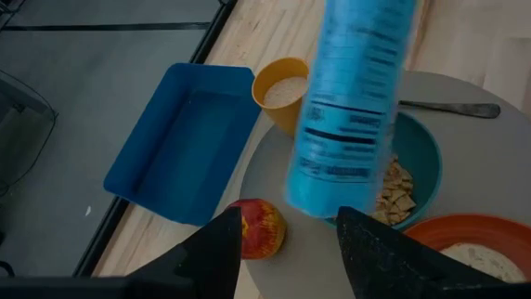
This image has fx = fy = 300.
Moving forward 200 millimetres along where it's aimed, does the hand stay short of the metal spoon?
1: Yes
2: No
1: Yes
you're the gripper. is the apple less than 490 millimetres from your fingertips?
1: Yes
2: No
1: Yes
In this wrist-cam shot, is the metal spoon right of the fingers?
1: No
2: Yes
2: Yes
